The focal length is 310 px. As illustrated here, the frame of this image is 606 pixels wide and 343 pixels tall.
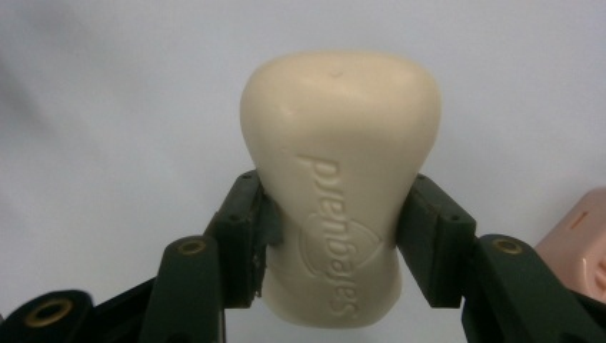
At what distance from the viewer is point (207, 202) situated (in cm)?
17.6

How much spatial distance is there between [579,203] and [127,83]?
276mm

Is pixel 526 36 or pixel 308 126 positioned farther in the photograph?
pixel 526 36

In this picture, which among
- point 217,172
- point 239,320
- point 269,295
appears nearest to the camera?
point 269,295

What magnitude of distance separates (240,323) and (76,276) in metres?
0.094

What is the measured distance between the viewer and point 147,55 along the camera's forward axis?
0.203 meters

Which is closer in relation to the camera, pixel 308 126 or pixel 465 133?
pixel 308 126

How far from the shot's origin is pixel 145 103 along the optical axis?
19.4cm

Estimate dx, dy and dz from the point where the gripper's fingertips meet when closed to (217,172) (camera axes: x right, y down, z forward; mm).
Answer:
(-58, -8, 68)

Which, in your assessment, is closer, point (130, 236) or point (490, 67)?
point (130, 236)

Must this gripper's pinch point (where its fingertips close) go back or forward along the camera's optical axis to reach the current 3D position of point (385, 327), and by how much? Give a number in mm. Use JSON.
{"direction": "forward", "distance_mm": 45}

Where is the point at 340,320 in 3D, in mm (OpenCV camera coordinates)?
(12, 44, 92)

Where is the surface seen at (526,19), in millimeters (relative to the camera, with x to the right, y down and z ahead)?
(147, -100, 201)

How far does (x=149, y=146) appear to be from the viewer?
0.611 feet

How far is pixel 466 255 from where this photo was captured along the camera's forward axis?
7.0 cm

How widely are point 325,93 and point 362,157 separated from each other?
0.66 inches

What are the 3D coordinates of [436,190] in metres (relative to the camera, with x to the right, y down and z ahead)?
(0.037, 0.005, 0.085)

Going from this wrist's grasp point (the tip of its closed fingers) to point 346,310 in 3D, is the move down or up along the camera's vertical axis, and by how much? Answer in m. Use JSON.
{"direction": "down", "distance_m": 0.032}

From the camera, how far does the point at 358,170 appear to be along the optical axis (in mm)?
72

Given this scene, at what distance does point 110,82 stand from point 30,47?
6.4cm

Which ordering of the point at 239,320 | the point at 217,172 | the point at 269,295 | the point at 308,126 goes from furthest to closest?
1. the point at 217,172
2. the point at 239,320
3. the point at 269,295
4. the point at 308,126

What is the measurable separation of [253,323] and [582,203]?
0.187 meters

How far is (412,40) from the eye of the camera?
0.655 ft

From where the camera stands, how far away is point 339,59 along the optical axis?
0.072m

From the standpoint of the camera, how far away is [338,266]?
0.277 ft

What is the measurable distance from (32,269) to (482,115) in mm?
272

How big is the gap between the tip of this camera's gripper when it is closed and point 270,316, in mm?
85
